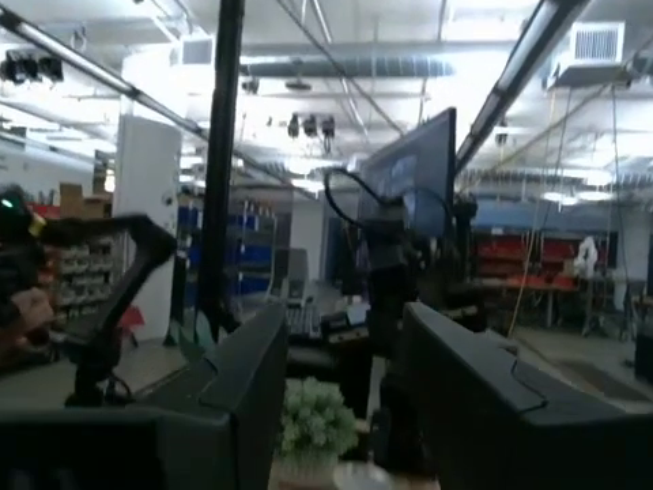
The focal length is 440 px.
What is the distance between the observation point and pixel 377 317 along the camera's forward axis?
20.14 inches

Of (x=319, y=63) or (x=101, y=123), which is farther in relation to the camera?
(x=101, y=123)

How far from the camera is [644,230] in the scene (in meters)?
5.41

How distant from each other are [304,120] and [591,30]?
9.654ft

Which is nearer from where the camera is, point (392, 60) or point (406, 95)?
point (392, 60)

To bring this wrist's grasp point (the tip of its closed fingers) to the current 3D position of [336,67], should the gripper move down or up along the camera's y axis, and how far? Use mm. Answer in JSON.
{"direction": "up", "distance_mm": 1587}

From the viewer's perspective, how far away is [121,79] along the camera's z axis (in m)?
4.22

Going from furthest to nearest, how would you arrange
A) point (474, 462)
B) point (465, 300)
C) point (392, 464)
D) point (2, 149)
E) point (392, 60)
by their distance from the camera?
point (2, 149), point (392, 60), point (392, 464), point (465, 300), point (474, 462)

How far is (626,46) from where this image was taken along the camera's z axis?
11.652ft

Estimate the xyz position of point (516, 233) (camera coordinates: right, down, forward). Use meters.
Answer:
(2.295, -0.139, 5.466)

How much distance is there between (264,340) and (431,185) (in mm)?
1215

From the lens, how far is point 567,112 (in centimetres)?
458.5

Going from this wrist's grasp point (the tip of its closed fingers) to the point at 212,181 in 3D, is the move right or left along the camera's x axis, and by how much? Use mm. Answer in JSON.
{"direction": "left", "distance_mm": 223}

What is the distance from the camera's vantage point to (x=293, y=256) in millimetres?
5380

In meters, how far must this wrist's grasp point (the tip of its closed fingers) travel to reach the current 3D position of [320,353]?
1.33

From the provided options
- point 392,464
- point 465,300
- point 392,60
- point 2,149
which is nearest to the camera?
point 465,300

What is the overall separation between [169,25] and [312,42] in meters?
1.22

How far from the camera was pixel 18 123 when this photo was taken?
4.63 metres

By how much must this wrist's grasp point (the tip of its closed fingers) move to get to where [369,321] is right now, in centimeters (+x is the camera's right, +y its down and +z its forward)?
(4.4, 7.1, 40.9)

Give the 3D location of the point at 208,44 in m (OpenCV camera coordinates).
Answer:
(-1.062, -1.804, 3.909)

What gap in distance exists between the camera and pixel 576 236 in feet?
17.90

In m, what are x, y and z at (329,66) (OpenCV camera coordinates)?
(0.025, -1.585, 3.916)

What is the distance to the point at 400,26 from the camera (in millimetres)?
3633

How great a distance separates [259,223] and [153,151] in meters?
1.47

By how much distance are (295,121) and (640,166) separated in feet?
13.24

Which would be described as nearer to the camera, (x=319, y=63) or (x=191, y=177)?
(x=319, y=63)

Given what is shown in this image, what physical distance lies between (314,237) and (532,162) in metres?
2.75
